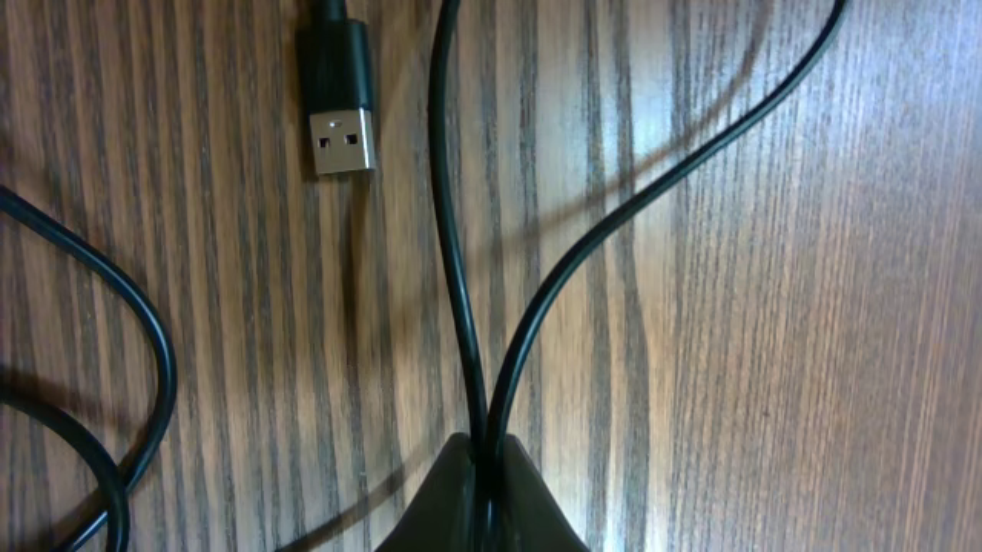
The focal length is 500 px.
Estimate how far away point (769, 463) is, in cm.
15.0
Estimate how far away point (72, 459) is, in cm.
10.2
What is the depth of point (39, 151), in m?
0.096
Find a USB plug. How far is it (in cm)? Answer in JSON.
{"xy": [332, 40], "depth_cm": 10.3}
